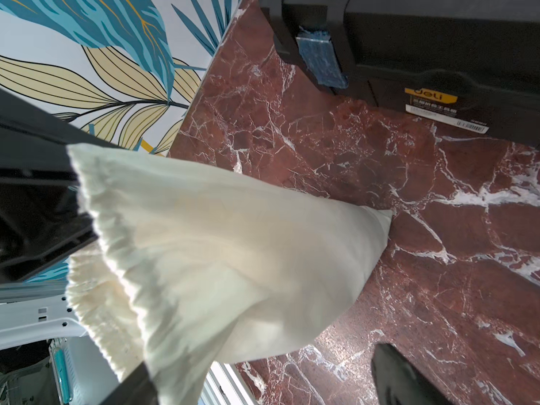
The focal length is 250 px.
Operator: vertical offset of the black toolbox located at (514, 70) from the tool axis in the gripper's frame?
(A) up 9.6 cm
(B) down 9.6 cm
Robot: A
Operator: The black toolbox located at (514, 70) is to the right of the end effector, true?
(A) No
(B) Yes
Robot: B
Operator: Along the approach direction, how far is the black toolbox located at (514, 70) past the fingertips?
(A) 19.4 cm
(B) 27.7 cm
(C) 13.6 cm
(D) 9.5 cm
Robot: C
